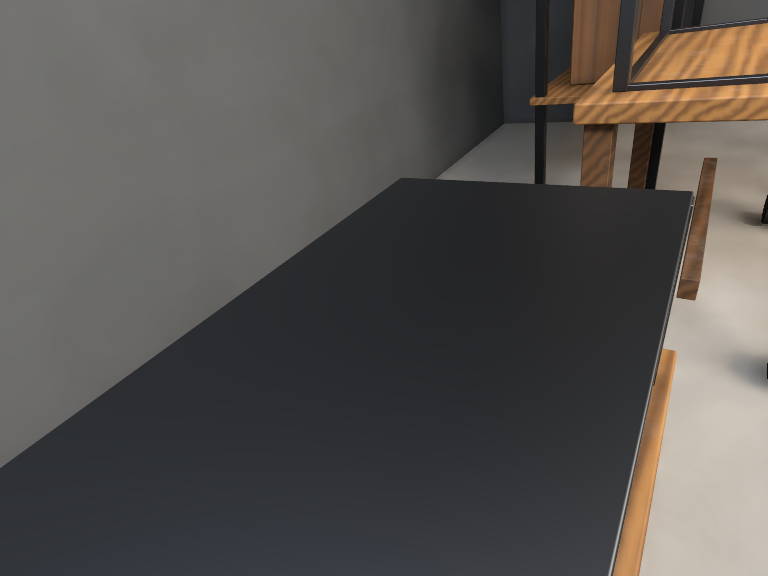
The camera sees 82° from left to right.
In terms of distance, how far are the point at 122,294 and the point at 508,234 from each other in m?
1.181

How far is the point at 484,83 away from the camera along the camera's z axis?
2923 millimetres

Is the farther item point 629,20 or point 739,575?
point 629,20

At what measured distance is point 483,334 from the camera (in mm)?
309

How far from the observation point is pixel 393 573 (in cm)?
19.1

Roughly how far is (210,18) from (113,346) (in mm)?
998

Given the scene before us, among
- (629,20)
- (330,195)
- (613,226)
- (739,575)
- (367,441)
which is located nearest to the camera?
(367,441)

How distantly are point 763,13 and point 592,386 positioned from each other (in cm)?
312.4

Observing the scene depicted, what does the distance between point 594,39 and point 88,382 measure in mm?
2134

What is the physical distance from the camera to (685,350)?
1.182m

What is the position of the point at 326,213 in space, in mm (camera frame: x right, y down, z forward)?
(-245, -317, 1872)

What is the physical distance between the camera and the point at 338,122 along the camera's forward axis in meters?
1.834

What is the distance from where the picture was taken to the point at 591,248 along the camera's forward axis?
37.6cm

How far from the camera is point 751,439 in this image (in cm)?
94.6

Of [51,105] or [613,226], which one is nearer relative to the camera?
[613,226]

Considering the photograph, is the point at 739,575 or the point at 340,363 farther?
the point at 739,575

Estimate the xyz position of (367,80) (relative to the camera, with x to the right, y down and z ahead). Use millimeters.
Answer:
(-73, -916, 1940)

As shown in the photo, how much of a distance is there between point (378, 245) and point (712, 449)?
947mm

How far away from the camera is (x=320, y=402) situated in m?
0.283

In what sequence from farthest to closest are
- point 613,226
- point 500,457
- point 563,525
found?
point 613,226 > point 500,457 > point 563,525

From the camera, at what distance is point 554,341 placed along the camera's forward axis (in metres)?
0.291

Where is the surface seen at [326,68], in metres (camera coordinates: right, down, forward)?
(-0.226, -0.861, 1.725)

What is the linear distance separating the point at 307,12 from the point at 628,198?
5.134ft
